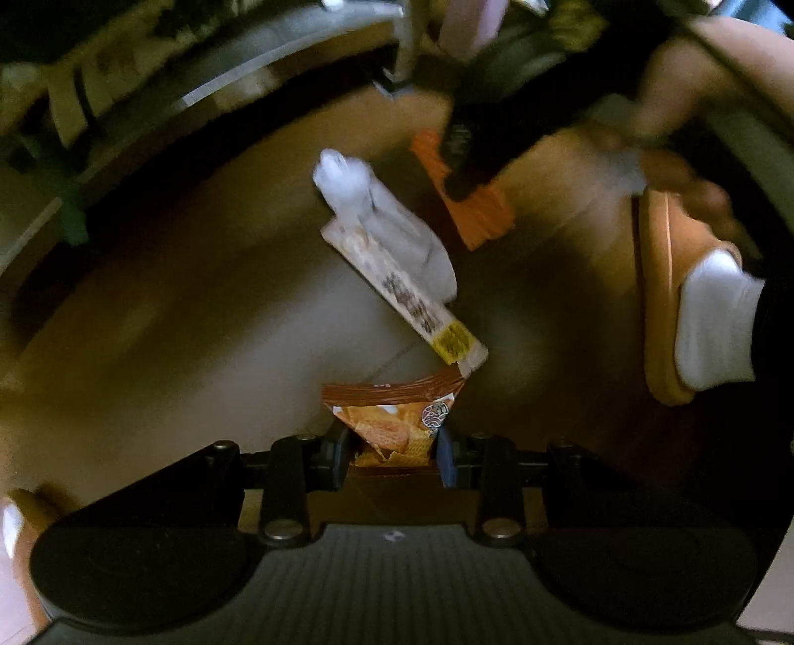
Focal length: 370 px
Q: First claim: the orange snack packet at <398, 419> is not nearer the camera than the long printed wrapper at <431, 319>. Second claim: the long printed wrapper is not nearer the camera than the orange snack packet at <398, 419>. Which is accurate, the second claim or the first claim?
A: The second claim
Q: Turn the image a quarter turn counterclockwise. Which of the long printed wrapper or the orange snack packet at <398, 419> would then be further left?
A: The long printed wrapper
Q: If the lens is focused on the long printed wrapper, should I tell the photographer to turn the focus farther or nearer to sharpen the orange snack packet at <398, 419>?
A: Nearer
